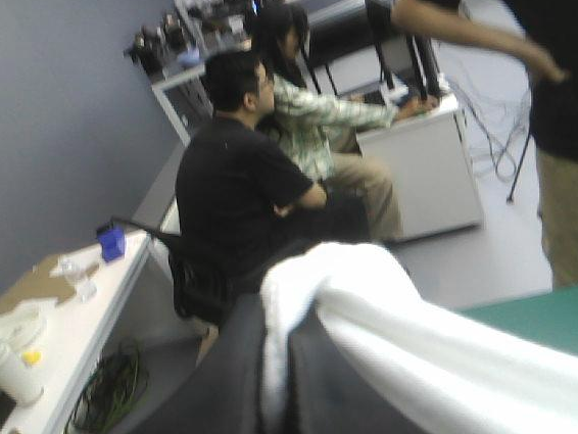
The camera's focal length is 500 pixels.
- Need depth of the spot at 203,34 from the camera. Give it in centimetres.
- ~326.3 cm
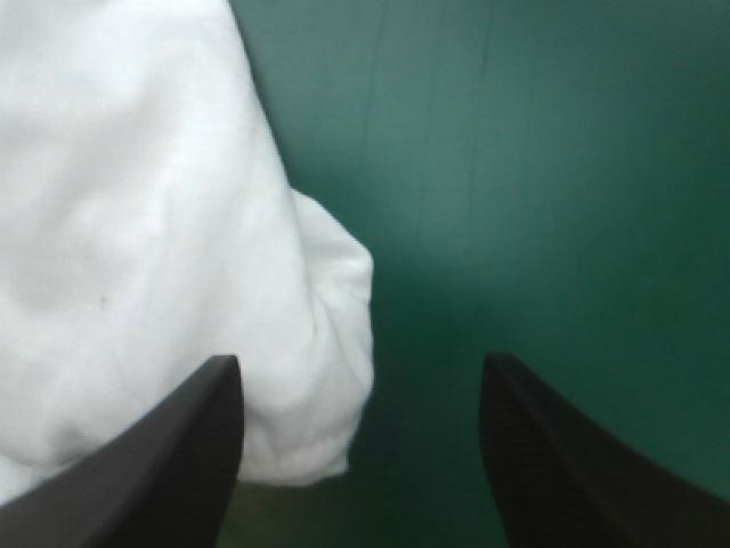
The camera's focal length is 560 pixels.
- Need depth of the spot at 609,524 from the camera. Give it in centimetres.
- ~6.4 cm
